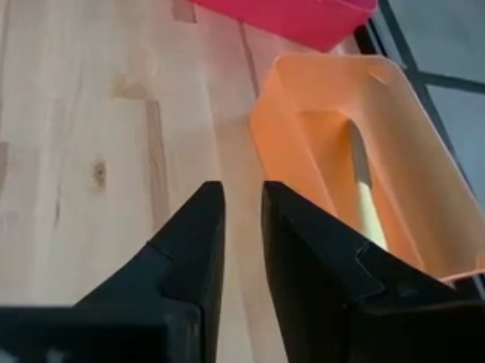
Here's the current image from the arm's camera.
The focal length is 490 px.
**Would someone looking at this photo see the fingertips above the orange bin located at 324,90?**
no

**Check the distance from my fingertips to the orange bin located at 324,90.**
33.4 cm

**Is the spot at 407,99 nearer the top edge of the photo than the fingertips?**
yes

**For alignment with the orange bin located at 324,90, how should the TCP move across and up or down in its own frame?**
right: 9.1 cm, then down: 6.5 cm

